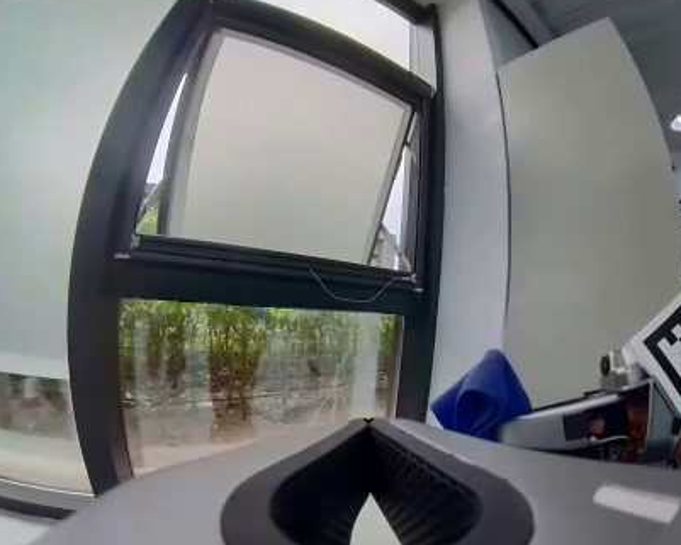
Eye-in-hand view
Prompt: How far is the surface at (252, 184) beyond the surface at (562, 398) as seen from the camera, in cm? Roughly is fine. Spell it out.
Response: Forty-three centimetres

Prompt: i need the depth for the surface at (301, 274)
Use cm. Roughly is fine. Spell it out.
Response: Sixty-five centimetres

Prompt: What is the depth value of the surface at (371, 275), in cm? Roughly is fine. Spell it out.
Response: Seventy-four centimetres

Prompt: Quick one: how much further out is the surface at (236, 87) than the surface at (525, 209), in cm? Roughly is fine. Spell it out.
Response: Seventeen centimetres

